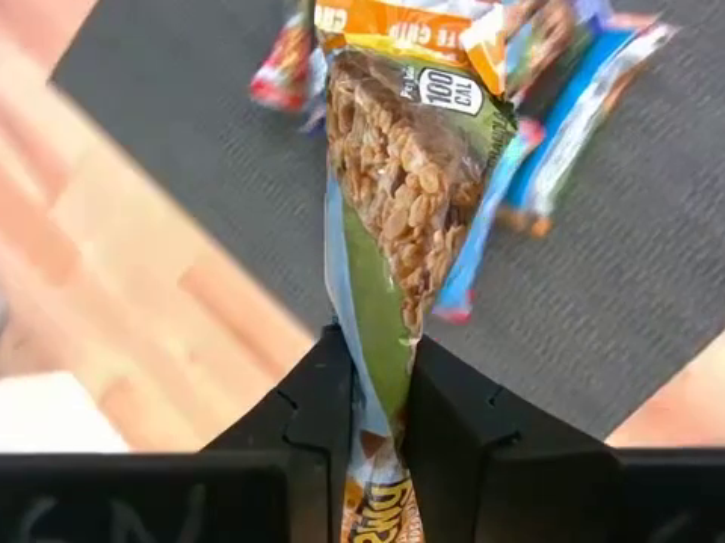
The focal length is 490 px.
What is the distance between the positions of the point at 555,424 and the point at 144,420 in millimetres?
382

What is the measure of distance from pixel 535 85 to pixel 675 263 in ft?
0.429

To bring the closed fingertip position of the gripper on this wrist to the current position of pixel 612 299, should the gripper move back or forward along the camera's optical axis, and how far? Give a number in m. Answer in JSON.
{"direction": "forward", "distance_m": 0.191}

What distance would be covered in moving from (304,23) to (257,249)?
0.504 ft

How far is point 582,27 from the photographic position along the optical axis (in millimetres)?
273

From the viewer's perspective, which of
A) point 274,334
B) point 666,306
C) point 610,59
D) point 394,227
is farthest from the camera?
point 274,334

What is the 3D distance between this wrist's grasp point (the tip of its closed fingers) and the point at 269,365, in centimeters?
25.7

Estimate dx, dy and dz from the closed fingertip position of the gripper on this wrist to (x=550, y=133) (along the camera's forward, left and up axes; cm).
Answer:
(17.2, -10.1, 9.6)

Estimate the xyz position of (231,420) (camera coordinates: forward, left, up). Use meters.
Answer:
(0.360, 0.097, -0.110)

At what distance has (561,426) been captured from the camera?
6.5 centimetres

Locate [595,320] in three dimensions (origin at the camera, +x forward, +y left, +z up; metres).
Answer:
(0.303, -0.139, -0.029)

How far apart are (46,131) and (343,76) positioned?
0.416 metres

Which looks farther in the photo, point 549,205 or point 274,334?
point 274,334

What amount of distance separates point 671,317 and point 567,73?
0.153m

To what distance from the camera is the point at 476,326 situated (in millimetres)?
318

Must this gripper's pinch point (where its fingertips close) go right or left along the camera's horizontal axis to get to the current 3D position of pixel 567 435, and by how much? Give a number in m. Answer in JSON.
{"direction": "right", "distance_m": 0.021}

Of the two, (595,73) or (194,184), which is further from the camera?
(194,184)

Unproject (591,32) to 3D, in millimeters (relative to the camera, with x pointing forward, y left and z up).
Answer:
(276, -125, 132)

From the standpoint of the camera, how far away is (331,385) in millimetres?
76

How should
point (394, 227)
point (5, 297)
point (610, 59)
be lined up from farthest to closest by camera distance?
point (5, 297) > point (610, 59) > point (394, 227)

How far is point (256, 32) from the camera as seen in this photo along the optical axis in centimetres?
34.8

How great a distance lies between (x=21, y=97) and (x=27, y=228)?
0.112 metres

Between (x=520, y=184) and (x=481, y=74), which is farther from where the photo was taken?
(x=520, y=184)

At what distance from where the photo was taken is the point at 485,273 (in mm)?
316

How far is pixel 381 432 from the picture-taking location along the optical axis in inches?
3.54

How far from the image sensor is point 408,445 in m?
0.092

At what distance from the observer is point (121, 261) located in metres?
0.379
